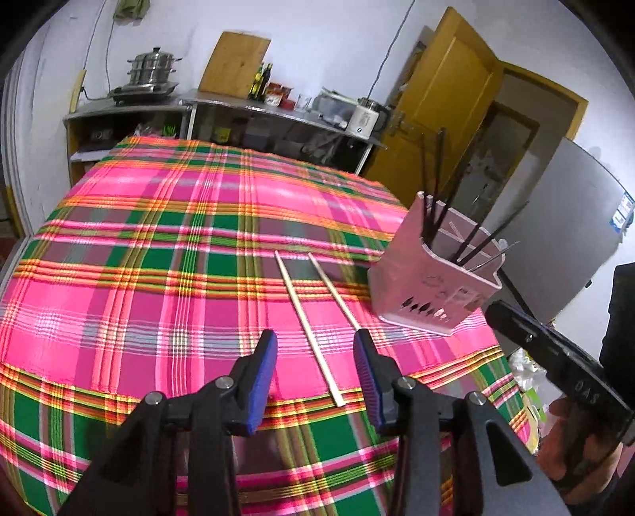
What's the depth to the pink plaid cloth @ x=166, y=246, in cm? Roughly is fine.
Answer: Estimated at 25 cm.
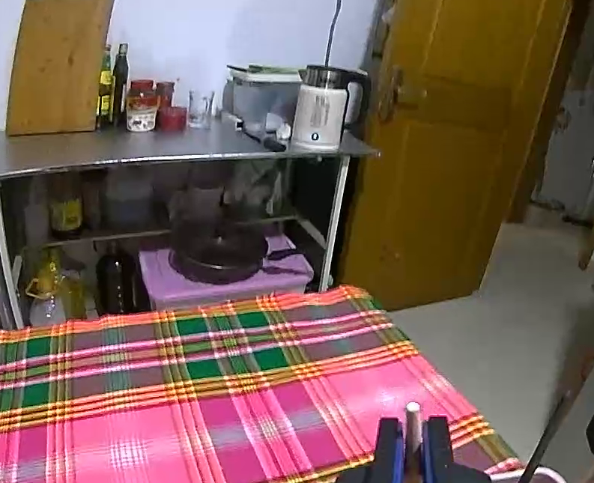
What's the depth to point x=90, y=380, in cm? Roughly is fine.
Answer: Estimated at 45 cm.
